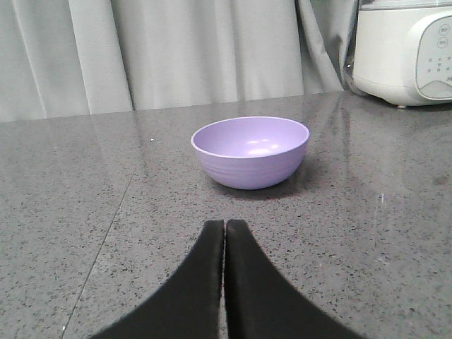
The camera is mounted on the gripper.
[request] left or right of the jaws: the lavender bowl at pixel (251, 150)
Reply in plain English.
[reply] I'd say right.
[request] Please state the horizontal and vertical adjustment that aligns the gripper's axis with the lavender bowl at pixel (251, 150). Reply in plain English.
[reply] Move the gripper 1.4 inches to the right and 3.2 inches down.
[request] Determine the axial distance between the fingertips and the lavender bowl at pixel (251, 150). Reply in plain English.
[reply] Something like 12.8 inches.
